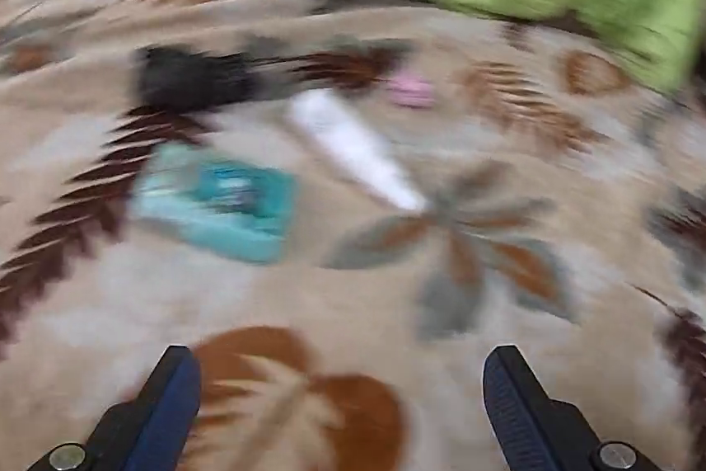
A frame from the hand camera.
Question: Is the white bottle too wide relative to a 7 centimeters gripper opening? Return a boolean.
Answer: false

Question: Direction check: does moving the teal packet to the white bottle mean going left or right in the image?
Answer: right

